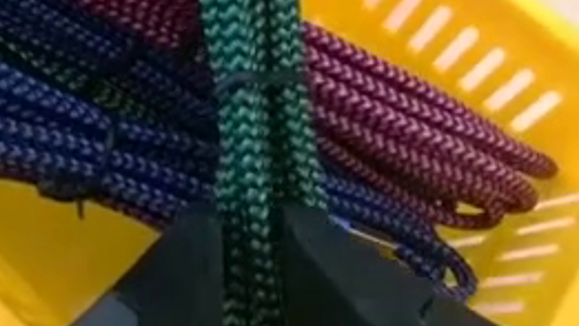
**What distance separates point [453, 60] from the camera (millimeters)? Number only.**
163

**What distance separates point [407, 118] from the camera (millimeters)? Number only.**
141

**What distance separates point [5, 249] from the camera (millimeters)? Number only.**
156

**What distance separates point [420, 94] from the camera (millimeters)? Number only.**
145

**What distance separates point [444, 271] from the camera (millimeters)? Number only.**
145

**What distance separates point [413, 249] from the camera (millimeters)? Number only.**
142

